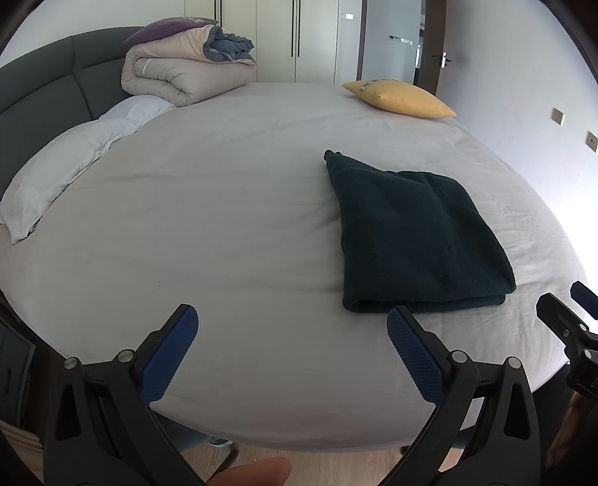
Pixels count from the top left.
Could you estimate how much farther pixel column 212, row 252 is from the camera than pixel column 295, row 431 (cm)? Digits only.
12.5
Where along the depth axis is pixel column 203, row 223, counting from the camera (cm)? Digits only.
29.0
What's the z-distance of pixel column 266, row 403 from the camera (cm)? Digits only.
14.4
